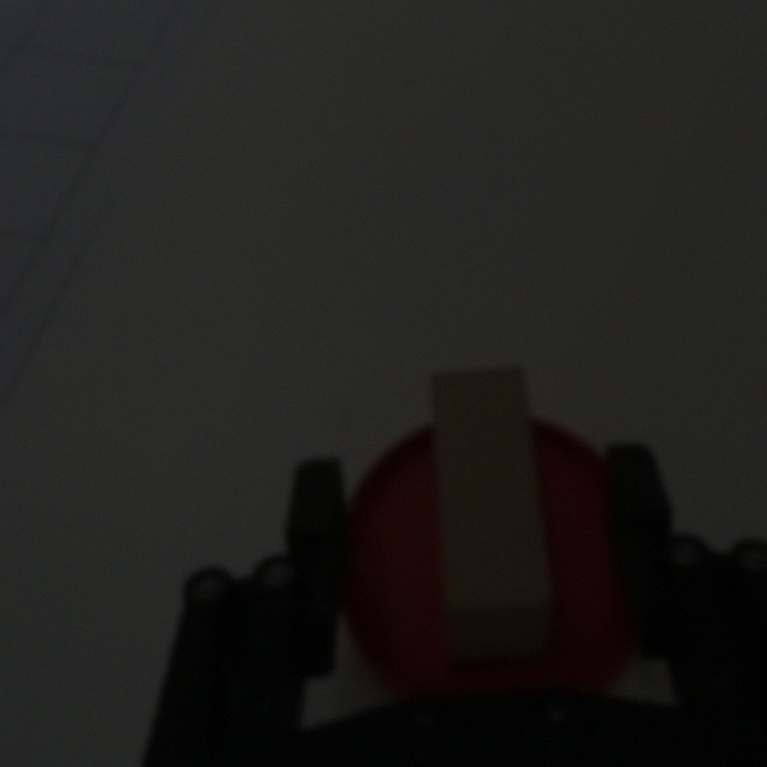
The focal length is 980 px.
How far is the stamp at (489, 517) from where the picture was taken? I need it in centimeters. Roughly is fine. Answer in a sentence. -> The range from the camera to the stamp at (489, 517) is 17 centimetres.
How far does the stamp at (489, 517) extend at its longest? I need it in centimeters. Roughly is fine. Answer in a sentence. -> Tip to tip, the stamp at (489, 517) measures about 5 centimetres.
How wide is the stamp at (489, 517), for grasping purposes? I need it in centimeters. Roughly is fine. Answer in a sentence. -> The span of the stamp at (489, 517) from edge to edge is 2 centimetres.
